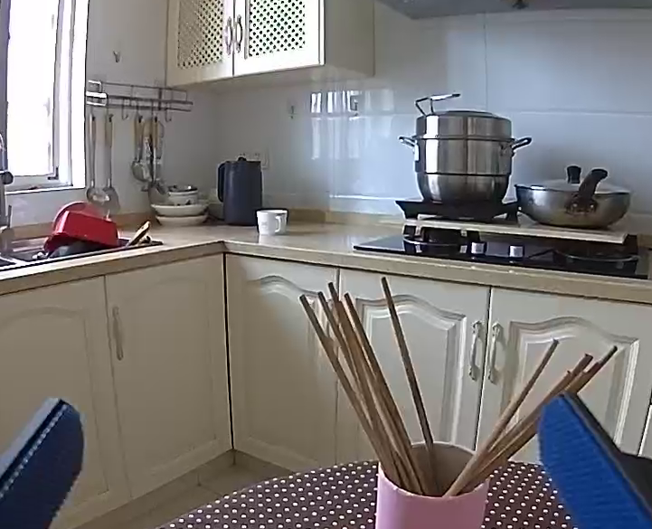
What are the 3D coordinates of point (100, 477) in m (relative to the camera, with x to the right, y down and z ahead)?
(-0.604, 0.584, 1.342)

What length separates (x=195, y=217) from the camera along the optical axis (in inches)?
79.95

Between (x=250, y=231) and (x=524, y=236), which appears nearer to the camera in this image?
(x=524, y=236)

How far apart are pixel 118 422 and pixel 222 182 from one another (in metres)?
0.99

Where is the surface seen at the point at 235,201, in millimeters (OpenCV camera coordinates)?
(-327, -229, 1993)

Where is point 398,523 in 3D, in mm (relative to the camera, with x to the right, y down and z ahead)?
(52, 182, 360)

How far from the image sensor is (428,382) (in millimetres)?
1361

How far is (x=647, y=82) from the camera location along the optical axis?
1412 mm

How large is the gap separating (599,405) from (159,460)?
3.940 ft

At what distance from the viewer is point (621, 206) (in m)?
1.25

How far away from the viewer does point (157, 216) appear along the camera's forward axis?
2052 mm

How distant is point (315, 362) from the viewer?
1554 mm

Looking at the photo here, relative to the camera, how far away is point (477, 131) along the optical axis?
1425 mm

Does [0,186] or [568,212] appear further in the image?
[0,186]

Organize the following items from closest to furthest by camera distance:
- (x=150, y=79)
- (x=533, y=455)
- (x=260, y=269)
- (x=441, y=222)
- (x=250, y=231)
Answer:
1. (x=533, y=455)
2. (x=441, y=222)
3. (x=260, y=269)
4. (x=250, y=231)
5. (x=150, y=79)

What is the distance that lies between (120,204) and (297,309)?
0.89 m

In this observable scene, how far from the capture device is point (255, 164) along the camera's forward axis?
1984mm

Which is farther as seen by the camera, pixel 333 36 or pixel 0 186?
pixel 333 36

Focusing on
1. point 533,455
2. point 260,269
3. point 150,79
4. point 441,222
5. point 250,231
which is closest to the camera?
point 533,455

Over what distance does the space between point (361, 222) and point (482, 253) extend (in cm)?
75.7

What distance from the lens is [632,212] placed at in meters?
1.51

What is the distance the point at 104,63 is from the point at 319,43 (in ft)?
2.66

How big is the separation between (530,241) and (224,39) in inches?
51.51
